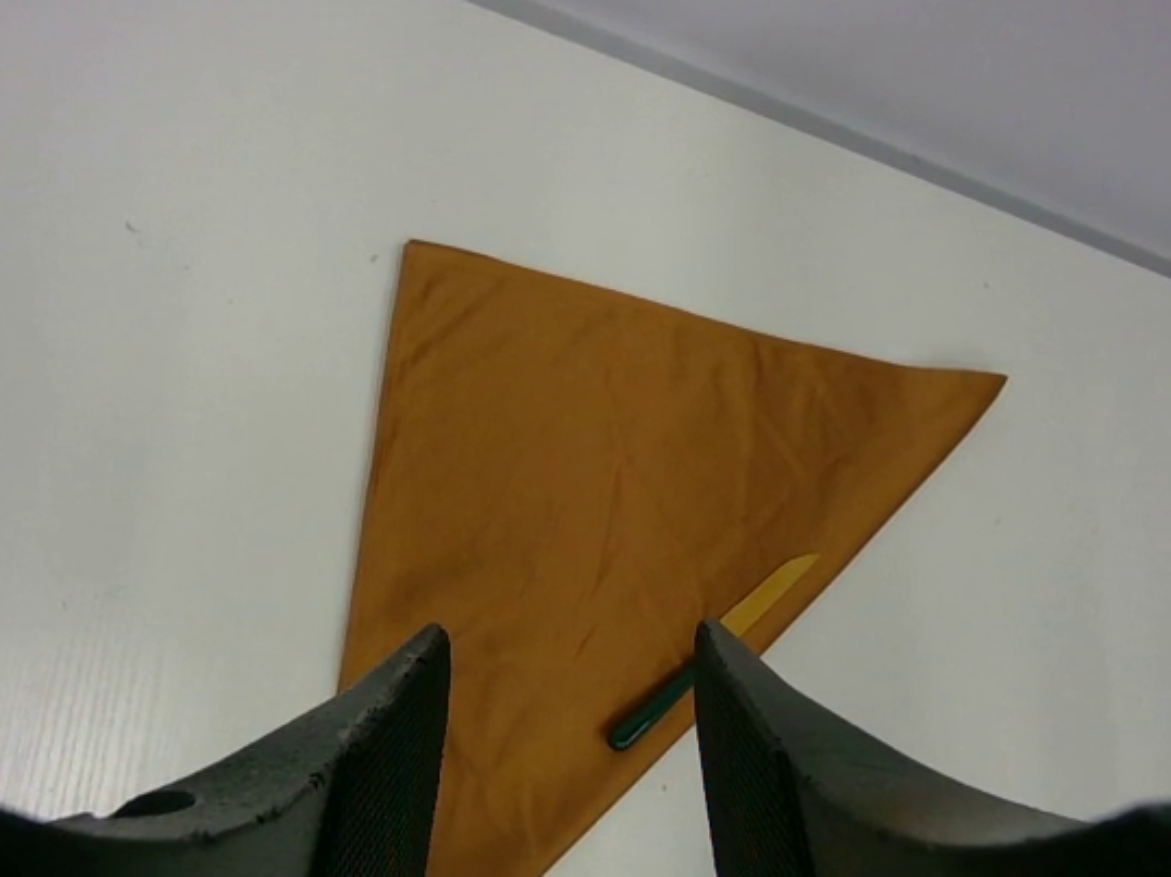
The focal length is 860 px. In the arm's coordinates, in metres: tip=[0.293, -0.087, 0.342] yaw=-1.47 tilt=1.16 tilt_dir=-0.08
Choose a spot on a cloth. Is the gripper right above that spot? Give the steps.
Cloth: at (601, 462)
Spot straight below the gripper: (338, 697)
Gap right in the image ≈ 0.152 m
Gap up in the image ≈ 0.145 m
Image right, in the arm's axes = (cos(yaw), sin(yaw)) = (cos(-1.47), sin(-1.47)) = (0.101, -0.995)
Image up, in the arm's axes = (-sin(yaw), cos(yaw)) = (0.995, 0.101)
Move = gap right × image right + gap up × image up = 0.152 × (0.101, -0.995) + 0.145 × (0.995, 0.101) = (0.160, -0.137) m
Target = tip + move = (0.293, -0.087) + (0.160, -0.137) = (0.453, -0.224) m
Distance to move = √(0.160² + (-0.137)²) = 0.211 m
Lined up (within 0.02 m)? 0.211 ≥ 0.02, so no
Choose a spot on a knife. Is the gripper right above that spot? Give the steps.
Knife: at (758, 603)
Spot straight below the gripper: (338, 697)
Gap right in the image ≈ 0.262 m
Gap up in the image ≈ 0.062 m
Image right, in the arm's axes = (cos(yaw), sin(yaw)) = (cos(-1.47), sin(-1.47)) = (0.101, -0.995)
Image up, in the arm's axes = (-sin(yaw), cos(yaw)) = (0.995, 0.101)
Move = gap right × image right + gap up × image up = 0.262 × (0.101, -0.995) + 0.062 × (0.995, 0.101) = (0.088, -0.254) m
Target = tip + move = (0.293, -0.087) + (0.088, -0.254) = (0.381, -0.341) m
Distance to move = √(0.088² + (-0.254)²) = 0.269 m
Lined up (within 0.02 m)? 0.269 ≥ 0.02, so no
